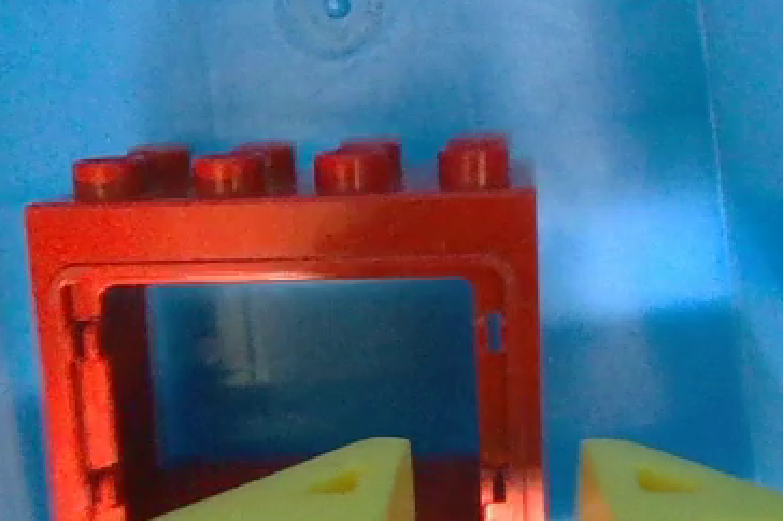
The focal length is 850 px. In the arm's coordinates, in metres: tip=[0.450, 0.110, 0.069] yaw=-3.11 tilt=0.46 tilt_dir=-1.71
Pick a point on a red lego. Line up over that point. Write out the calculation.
Red lego: at (158, 214)
Where the gripper would land: (484, 435)
Error right in the picture ≈ -0.041 m
Error up in the picture ≈ 0.028 m
Picture right, in the arm's axes = (cos(yaw), sin(yaw)) = (cos(-3.11), sin(-3.11)) = (-1.000, -0.032)
Picture up, in the arm's axes = (-sin(yaw), cos(yaw)) = (0.032, -1.000)
Move = error right · picture right + error up · picture up = -0.041 · (-1.000, -0.032) + 0.028 · (0.032, -1.000) = (0.042, -0.027) m
New position = tip + move = (0.450, 0.110) + (0.042, -0.027) = (0.492, 0.083) m
Distance to move = √(0.042² + (-0.027)²) = 0.050 m
Already lined up (within 0.02 m)? 0.050 ≥ 0.02, so no
